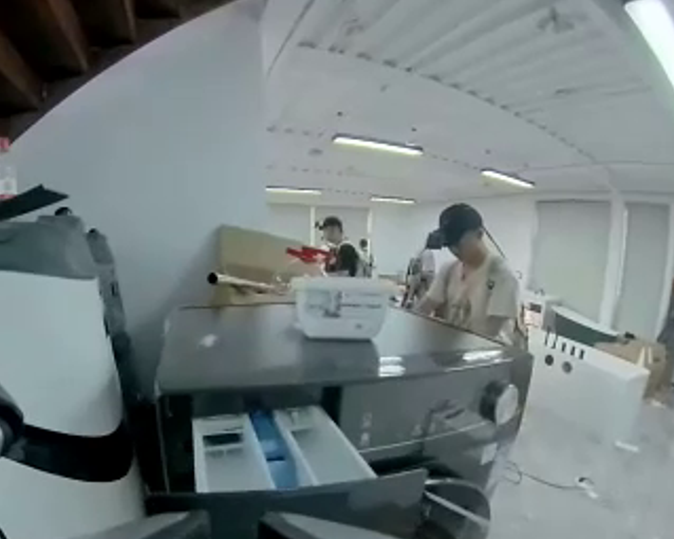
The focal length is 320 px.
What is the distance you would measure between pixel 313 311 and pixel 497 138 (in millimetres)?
4504

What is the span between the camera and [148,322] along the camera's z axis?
146.3 cm

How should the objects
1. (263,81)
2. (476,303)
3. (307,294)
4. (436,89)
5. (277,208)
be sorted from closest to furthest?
(307,294)
(476,303)
(263,81)
(436,89)
(277,208)

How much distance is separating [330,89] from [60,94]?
8.092ft

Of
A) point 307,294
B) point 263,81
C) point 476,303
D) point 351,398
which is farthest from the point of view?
point 263,81

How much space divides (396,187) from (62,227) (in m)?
5.794

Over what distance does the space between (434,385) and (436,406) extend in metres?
0.032

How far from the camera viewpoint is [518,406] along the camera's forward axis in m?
0.506

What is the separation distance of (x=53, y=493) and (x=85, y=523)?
91mm

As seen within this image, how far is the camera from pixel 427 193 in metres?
6.180

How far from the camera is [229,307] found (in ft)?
2.498

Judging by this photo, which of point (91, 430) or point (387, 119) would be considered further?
point (387, 119)

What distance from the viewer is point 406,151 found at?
14.284ft

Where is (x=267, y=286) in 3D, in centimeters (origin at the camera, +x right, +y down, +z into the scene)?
(-25.8, 5.8, 119.7)

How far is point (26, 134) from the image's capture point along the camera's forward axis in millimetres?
1095

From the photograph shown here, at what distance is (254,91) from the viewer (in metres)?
1.693

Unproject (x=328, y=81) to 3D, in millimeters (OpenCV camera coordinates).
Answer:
(-3, -1756, 2992)

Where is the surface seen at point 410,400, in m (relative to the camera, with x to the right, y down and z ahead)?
(0.098, 0.157, 0.384)

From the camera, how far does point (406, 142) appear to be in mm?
4470

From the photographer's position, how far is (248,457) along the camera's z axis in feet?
0.874

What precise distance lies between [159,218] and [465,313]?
155.8cm

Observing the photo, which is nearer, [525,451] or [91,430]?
[91,430]

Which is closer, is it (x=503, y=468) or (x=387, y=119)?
(x=503, y=468)
